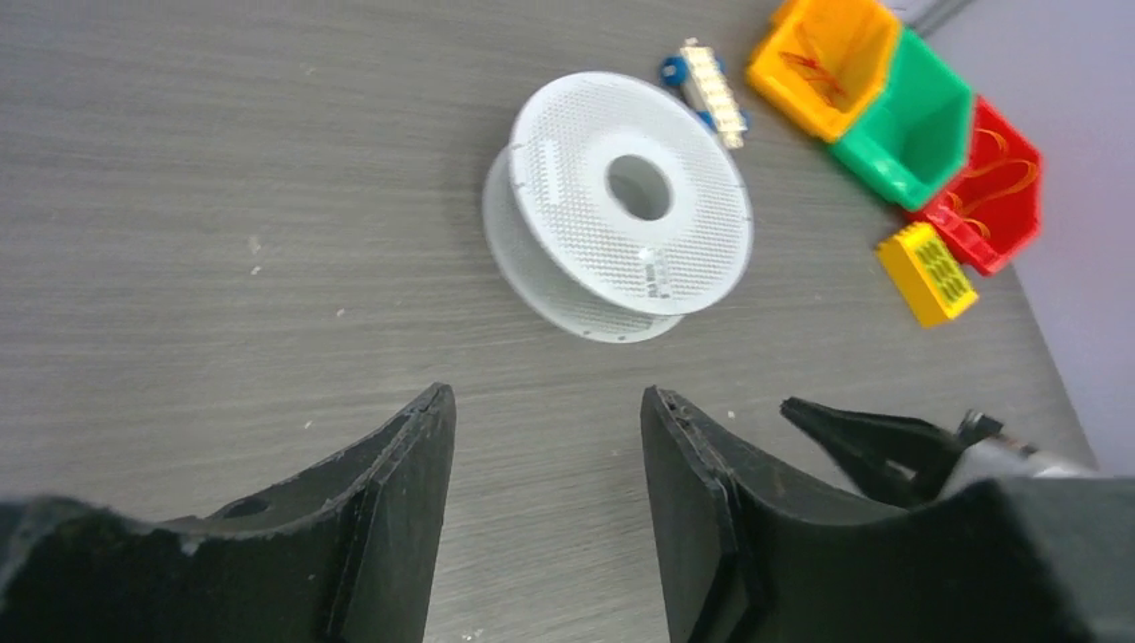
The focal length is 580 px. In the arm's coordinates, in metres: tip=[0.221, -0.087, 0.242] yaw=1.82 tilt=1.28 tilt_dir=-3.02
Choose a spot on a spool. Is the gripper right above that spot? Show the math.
Spool: pixel (616, 213)
Spot straight below the gripper: (405, 486)
Error right in the image ≈ 0.114 m
Error up in the image ≈ 0.181 m
Image right, in the arm's axes = (cos(yaw), sin(yaw)) = (cos(1.82), sin(1.82)) = (-0.247, 0.969)
Image up, in the arm's axes = (-sin(yaw), cos(yaw)) = (-0.969, -0.247)
Move = error right * image right + error up * image up = 0.114 * (-0.247, 0.969) + 0.181 * (-0.969, -0.247) = (-0.204, 0.066) m
Goal = tip + move = (0.221, -0.087) + (-0.204, 0.066) = (0.017, -0.021) m
Length of the move = sqrt((-0.204)^2 + 0.066^2) = 0.214 m
Lined up (within 0.02 m)? 0.214 >= 0.02, so no
